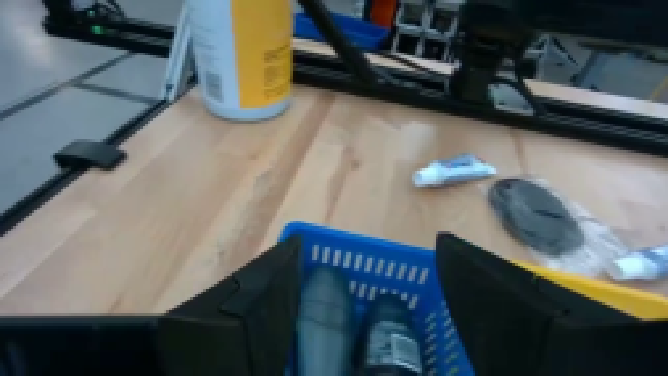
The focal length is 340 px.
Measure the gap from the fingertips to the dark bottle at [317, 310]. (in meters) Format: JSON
{"estimate_m": 0.091}

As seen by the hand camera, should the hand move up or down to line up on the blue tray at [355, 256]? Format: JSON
{"estimate": "down"}

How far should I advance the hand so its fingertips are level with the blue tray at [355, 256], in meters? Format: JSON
{"estimate_m": 0.089}

